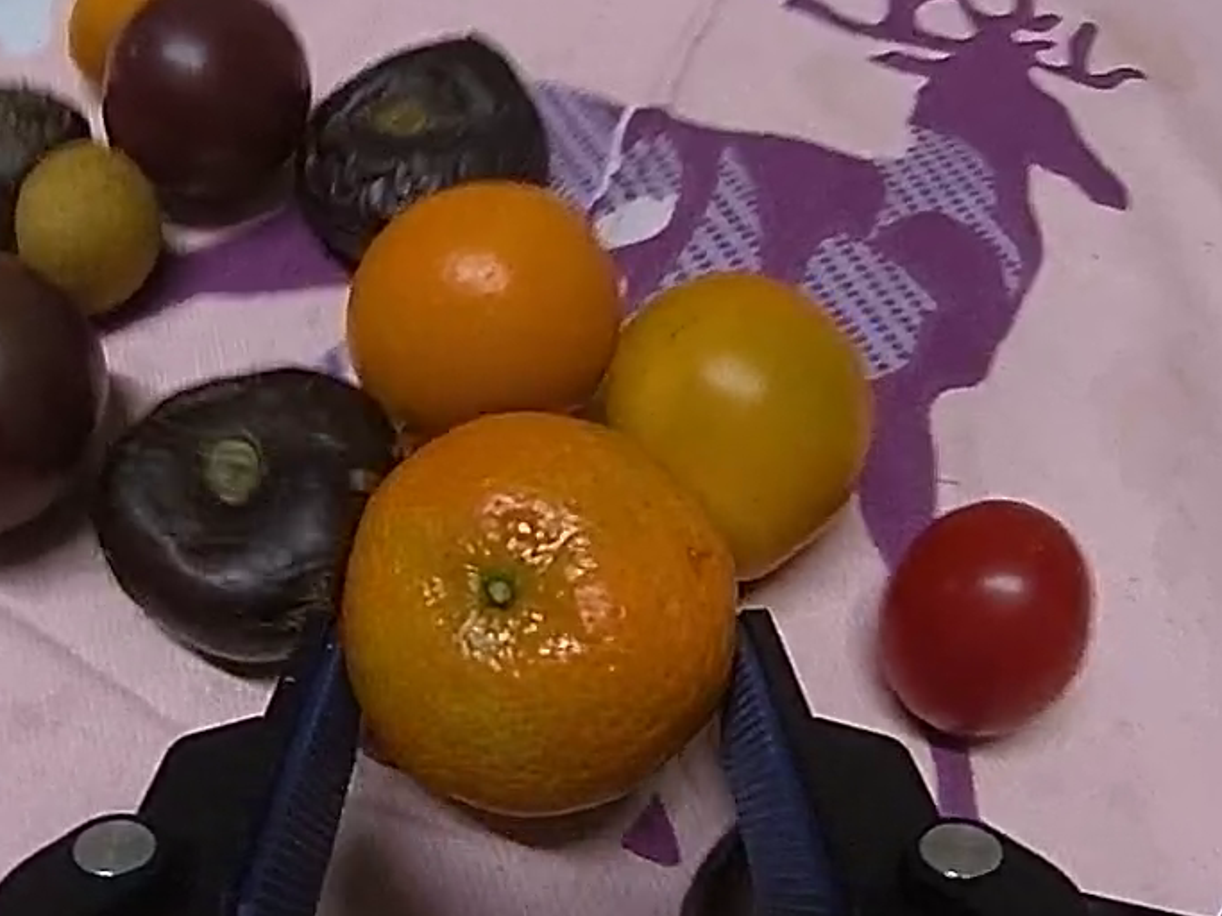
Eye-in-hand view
If depth is the z coordinate along the optical axis, pointing away from the lens, is the depth of the orange fruit at 539,594 higher than that of the dark purple-brown round fruit at 212,93?
=> no
Trimming the picture strip by strip from its top, does the dark purple-brown round fruit at 212,93 survive longer than the orange fruit at 539,594?
=> no
Keeping the orange fruit at 539,594 visible while masking the red cherry tomato at 986,610, from which side of the image should a card slide in: left or right?
=> right
If this image were shown on a transparent display and viewed from its front, is the orange fruit at 539,594 to the right or left of the red cherry tomato at 986,610?
=> left
To spot the dark purple-brown round fruit at 212,93 near the end of an edge-to-edge sweep of the photo, should the sweep begin at the left or right edge?
=> right
